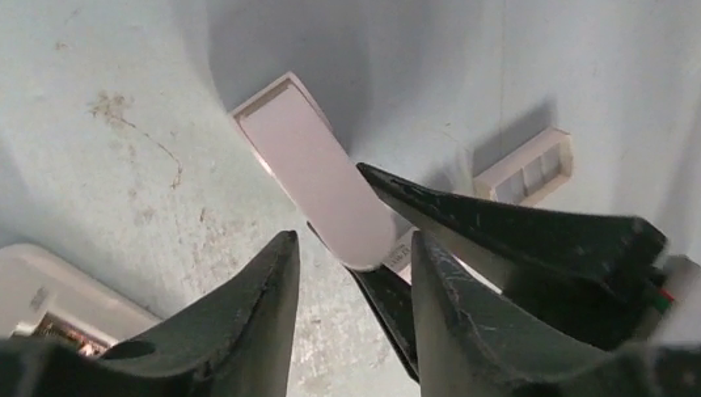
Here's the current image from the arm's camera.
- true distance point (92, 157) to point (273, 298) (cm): 10.8
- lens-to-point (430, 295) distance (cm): 10.9
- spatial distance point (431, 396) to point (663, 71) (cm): 30.4
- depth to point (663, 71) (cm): 33.1
